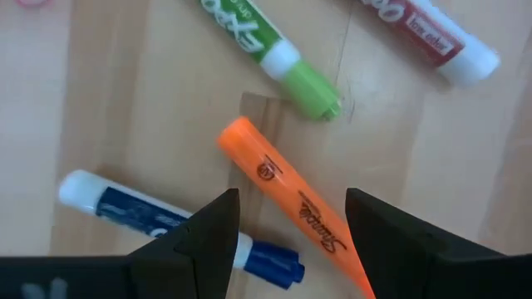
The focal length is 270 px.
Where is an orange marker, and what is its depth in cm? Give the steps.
Pixel: (293, 203)
Edge pixels: (292, 220), (319, 195)
Size in pixels = √((319 − 292)² + (220 − 195)²) = 37 px
Physical size ≈ 1.7 cm
Depth = focal length × physical size ÷ size in pixels = 270 × 1.7 ÷ 37 = 12.4 cm
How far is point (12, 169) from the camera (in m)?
0.139
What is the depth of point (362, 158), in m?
0.132
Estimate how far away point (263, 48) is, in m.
0.115
